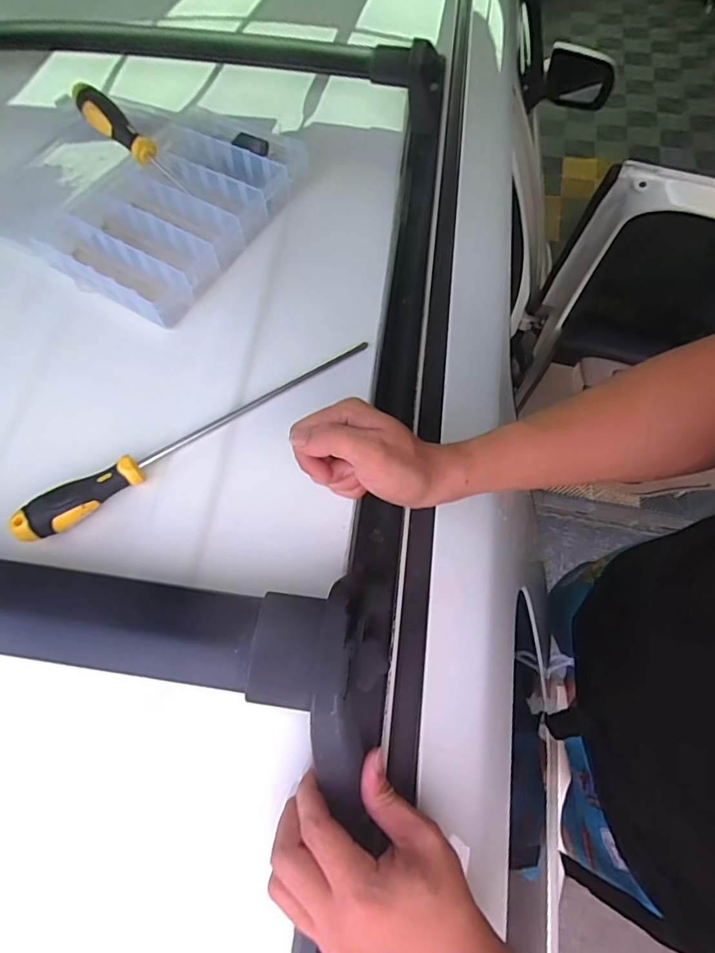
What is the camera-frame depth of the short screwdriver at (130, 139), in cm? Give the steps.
Opposite edges: (76, 84), (185, 193)
Real span across the line of sight ≈ 17.3 cm
Span in pixels = sqrt((185 - 76)^2 + (193 - 84)^2) = 154 px
Focal length ≈ 490 px
Distance = focal length * real span / span in pixels = 490 * 17.3 / 154 = 55.0 cm
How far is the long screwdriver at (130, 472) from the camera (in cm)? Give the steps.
Opposite edges: (9, 528), (366, 348)
Real span across the line of sight ≈ 37.1 cm
Span in pixels = sqrt((366 - 9)^2 + (528 - 348)^2) = 400 px
Distance = focal length * real span / span in pixels = 490 * 37.1 / 400 = 45.4 cm
